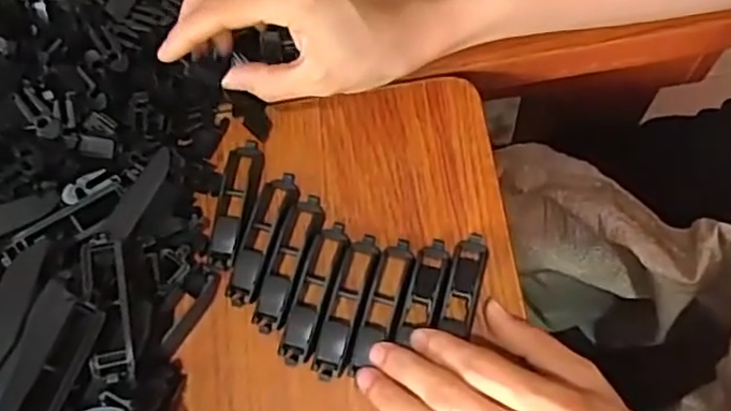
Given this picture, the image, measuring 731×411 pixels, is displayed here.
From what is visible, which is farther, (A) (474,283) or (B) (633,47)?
(B) (633,47)

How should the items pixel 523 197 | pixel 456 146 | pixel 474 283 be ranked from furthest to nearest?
pixel 523 197 → pixel 456 146 → pixel 474 283

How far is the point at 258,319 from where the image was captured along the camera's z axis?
353mm

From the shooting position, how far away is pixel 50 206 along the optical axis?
0.364 metres

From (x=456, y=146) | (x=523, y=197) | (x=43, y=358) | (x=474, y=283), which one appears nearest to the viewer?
(x=43, y=358)

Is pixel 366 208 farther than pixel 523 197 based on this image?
No

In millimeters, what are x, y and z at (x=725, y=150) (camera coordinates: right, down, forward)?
(280, -43, 524)

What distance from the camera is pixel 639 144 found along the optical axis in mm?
537

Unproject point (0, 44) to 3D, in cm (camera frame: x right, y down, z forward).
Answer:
(-19.8, -8.7, 36.5)

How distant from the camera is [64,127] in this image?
1.163ft

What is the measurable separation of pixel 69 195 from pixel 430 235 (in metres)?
0.194

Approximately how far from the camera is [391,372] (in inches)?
12.63

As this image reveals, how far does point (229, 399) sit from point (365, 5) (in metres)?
0.212

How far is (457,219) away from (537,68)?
113 mm

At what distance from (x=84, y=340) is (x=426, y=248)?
0.173m

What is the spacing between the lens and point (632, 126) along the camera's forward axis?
1.743ft

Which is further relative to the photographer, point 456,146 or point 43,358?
point 456,146

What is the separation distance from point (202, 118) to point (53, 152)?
8.3cm

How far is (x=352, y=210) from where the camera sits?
0.377 metres

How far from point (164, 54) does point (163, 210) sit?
8.0 centimetres

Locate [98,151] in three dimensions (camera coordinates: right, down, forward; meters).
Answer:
(-0.144, -0.029, 0.363)

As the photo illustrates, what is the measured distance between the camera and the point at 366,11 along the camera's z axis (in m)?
0.330

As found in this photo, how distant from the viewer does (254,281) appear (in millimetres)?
357
